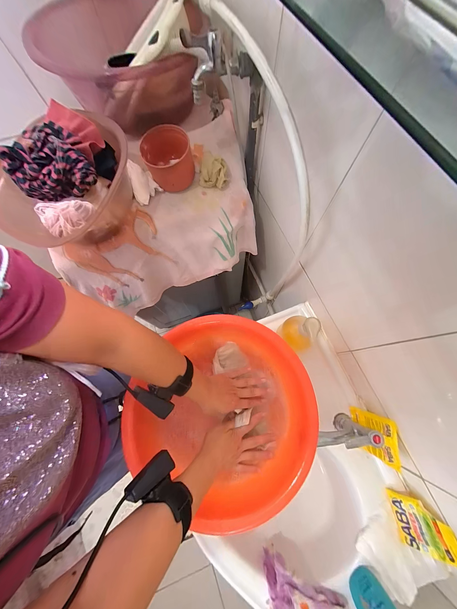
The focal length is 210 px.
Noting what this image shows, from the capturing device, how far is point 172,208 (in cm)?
48.2

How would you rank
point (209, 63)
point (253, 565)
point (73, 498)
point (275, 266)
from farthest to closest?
1. point (275, 266)
2. point (253, 565)
3. point (209, 63)
4. point (73, 498)

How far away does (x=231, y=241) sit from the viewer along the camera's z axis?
535mm

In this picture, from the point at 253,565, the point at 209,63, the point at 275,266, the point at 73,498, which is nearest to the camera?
the point at 73,498

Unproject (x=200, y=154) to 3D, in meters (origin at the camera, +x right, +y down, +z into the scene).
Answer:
(-0.071, -0.372, 0.512)

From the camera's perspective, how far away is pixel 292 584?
1.303 feet

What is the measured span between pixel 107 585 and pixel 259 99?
29.35 inches

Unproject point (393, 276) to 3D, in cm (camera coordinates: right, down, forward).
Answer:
(27.5, -4.6, 34.5)

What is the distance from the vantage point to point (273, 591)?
40.0cm

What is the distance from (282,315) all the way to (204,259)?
0.259 metres

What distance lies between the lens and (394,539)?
1.355ft

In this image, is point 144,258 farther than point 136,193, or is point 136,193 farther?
point 144,258

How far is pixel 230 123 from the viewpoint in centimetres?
51.2

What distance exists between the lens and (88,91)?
449 mm

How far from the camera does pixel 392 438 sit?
1.321 ft

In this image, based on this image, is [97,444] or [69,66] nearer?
[97,444]

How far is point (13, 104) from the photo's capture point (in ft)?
2.193

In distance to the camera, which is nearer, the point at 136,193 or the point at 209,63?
the point at 209,63

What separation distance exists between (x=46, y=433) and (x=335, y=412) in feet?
1.792

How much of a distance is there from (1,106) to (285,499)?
133.7 centimetres

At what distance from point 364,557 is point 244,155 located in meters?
0.948

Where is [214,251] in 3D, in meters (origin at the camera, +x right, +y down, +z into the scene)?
(-0.037, -0.139, 0.546)

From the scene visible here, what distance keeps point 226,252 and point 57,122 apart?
422 millimetres
